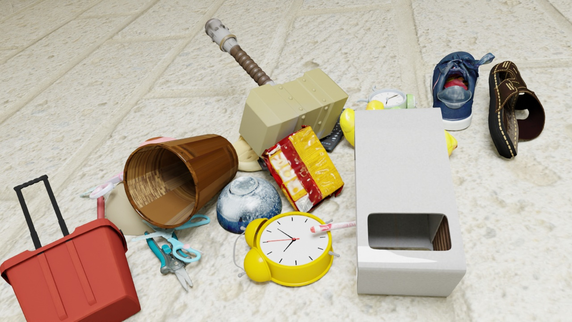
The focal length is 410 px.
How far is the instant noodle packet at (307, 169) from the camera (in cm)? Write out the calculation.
Opposite edges: (283, 138), (322, 200)
Physical size across the line of sight: about 12.1 cm
Size in the image = sqrt((322 - 283)^2 + (200 - 138)^2) = 73 px
Depth = focal length * physical size / size in the image = 410 * 12.1 / 73 = 68.0 cm
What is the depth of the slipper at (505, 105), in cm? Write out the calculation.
Opposite edges: (495, 64), (531, 140)
Physical size across the line of sight: about 15.6 cm
Size in the image = sqrt((531 - 495)^2 + (140 - 64)^2) = 84 px
Depth = focal length * physical size / size in the image = 410 * 15.6 / 84 = 76.1 cm
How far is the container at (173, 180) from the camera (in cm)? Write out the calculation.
Opposite edges: (123, 170), (237, 169)
Physical size across the line of sight: about 19.2 cm
Size in the image = sqrt((237 - 123)^2 + (170 - 169)^2) = 114 px
Depth = focal length * physical size / size in the image = 410 * 19.2 / 114 = 69.1 cm
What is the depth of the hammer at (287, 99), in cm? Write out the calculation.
Opposite edges: (205, 28), (347, 98)
Physical size across the line of sight: about 30.4 cm
Size in the image = sqrt((347 - 205)^2 + (98 - 28)^2) = 158 px
Depth = focal length * physical size / size in the image = 410 * 30.4 / 158 = 78.9 cm
